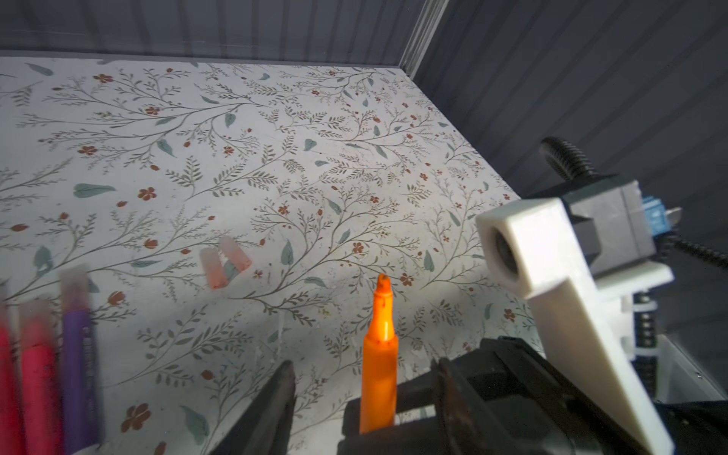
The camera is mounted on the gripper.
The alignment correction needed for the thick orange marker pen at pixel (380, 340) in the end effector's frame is 0.7 cm to the right and 0.6 cm up.
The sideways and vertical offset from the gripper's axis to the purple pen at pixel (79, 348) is 21.1 cm to the left and 7.3 cm down.
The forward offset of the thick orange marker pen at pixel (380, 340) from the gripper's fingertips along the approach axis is 0.9 cm.
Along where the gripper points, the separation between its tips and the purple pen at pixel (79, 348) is 7.4 cm.
